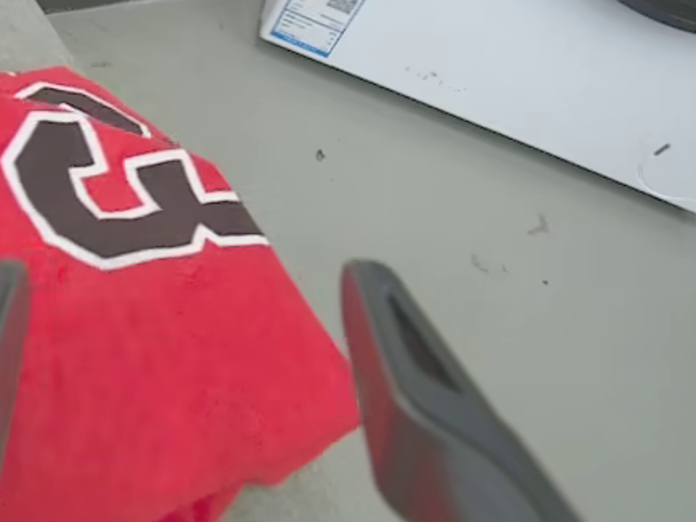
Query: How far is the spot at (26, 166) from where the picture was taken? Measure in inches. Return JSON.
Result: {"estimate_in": 6.5}
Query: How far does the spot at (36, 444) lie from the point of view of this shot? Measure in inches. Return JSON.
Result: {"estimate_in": 5.3}
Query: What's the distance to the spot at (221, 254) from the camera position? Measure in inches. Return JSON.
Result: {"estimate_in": 7.4}
